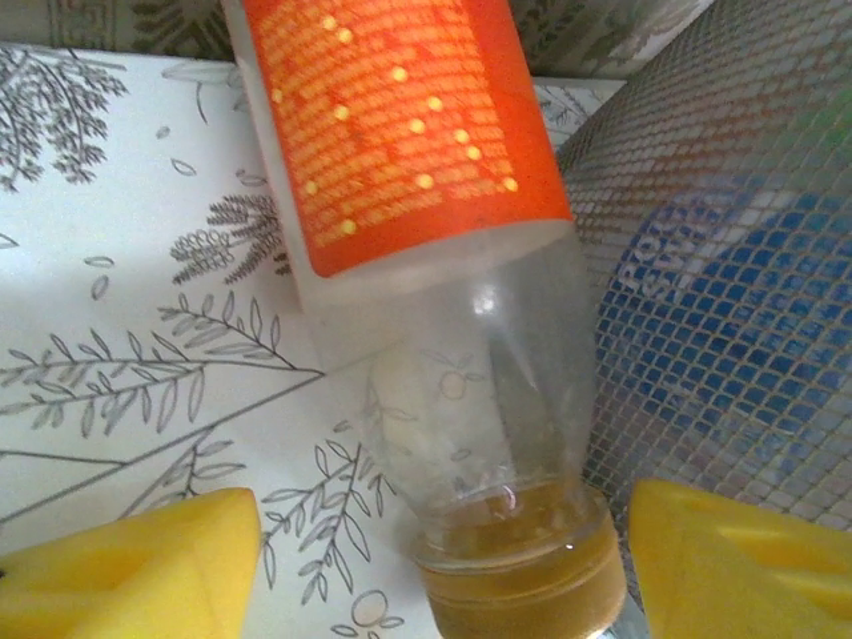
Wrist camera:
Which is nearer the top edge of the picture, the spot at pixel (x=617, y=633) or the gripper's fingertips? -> the gripper's fingertips
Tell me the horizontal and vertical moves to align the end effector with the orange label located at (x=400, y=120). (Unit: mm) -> left: 7 mm, up: 64 mm
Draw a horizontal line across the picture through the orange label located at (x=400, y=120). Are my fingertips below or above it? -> below
